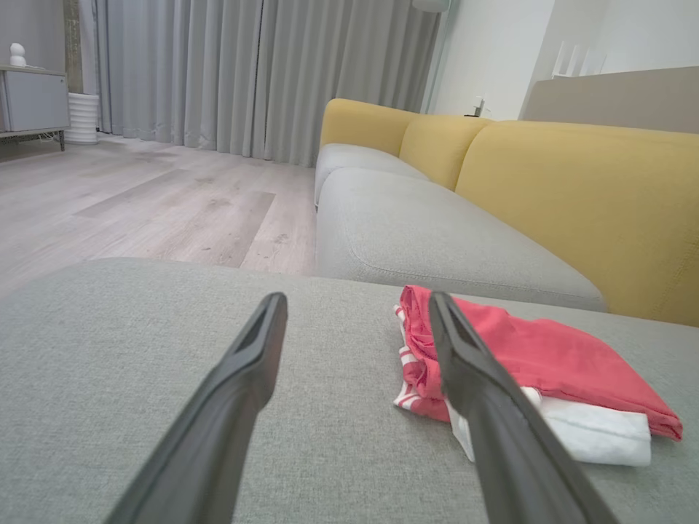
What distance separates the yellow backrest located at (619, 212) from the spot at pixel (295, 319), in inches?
Approx. 30.9 inches
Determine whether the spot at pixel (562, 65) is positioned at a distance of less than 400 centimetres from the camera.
Yes
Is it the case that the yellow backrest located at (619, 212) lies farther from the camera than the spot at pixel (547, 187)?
No
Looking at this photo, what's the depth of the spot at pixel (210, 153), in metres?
Approx. 3.314 metres
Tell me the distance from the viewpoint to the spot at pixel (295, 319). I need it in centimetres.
Approx. 33.5 centimetres
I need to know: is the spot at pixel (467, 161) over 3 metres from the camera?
No
